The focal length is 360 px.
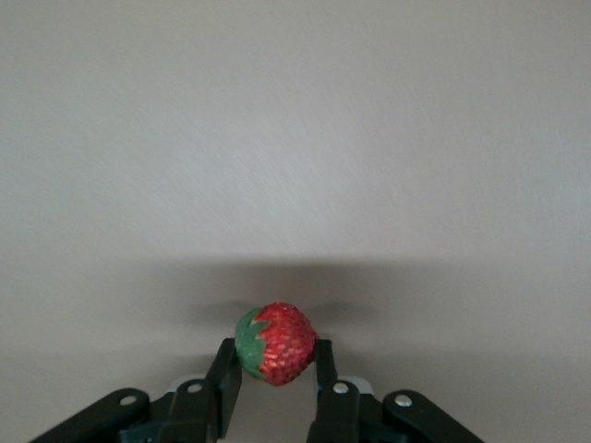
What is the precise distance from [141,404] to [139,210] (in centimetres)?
9.4

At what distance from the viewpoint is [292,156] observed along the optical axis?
0.566 feet

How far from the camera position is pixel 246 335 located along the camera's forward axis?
142mm

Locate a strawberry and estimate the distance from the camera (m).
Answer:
(277, 343), 0.137 m

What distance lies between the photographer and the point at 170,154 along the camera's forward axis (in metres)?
0.172

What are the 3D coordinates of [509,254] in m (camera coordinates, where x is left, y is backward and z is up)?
(-0.103, -0.174, -0.014)

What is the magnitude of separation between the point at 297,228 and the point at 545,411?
0.150 metres

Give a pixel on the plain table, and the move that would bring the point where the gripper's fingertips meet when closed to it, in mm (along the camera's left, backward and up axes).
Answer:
[296,138], offset (-10, -8, 104)

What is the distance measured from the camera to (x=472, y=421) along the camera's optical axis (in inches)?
6.81

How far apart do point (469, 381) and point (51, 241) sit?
0.214 m

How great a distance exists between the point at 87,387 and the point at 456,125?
220 mm

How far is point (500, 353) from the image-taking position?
17.3 cm

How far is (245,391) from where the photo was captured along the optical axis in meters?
0.172

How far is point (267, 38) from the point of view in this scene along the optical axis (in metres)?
0.173

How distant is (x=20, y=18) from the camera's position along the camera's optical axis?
0.563 feet

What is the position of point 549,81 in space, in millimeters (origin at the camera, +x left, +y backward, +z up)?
(-123, -174, 71)
